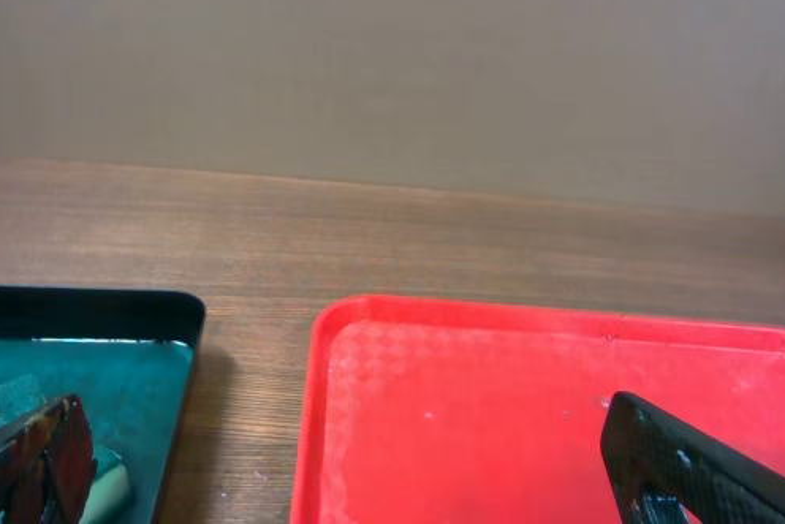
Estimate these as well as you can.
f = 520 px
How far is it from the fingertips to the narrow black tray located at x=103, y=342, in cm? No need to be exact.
roughly 30 cm
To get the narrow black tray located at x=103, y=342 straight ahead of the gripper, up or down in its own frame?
down
